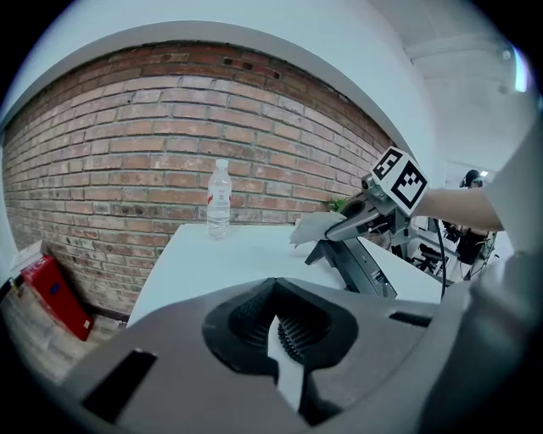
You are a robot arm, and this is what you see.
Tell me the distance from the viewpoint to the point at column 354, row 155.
60.8cm
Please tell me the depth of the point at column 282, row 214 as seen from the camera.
55.9cm
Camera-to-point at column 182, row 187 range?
38.6cm
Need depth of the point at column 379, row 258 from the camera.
37.9cm
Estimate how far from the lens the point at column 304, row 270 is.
29.7cm
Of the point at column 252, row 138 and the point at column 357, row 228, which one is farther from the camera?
the point at column 252, row 138
